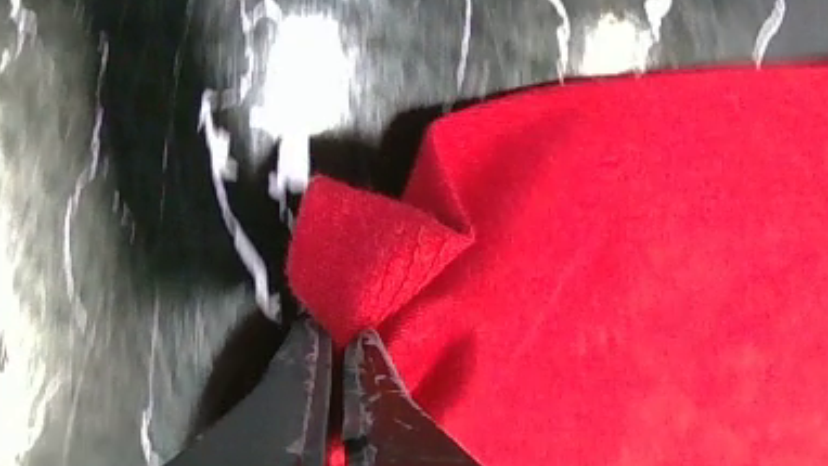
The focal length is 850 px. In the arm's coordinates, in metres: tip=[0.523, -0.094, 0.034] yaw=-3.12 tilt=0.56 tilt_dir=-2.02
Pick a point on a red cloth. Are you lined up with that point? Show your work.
Red cloth: pixel (712, 285)
Where the gripper would land: (321, 307)
Offset right in the picture ≈ 0.085 m
Offset up in the picture ≈ -0.003 m
Picture right, in the arm's axes = (cos(yaw), sin(yaw)) = (cos(-3.12), sin(-3.12)) = (-1.000, -0.022)
Picture up, in the arm's axes = (-sin(yaw), cos(yaw)) = (0.022, -1.000)
Move = offset right · picture right + offset up · picture up = 0.085 · (-1.000, -0.022) + (-0.003) · (0.022, -1.000) = (-0.085, 0.001) m
Target = tip + move = (0.523, -0.094) + (-0.085, 0.001) = (0.438, -0.093) m
Length of the move = √((-0.085)² + 0.001²) = 0.085 m
Lined up (within 0.02 m)? 0.085 ≥ 0.02, so no
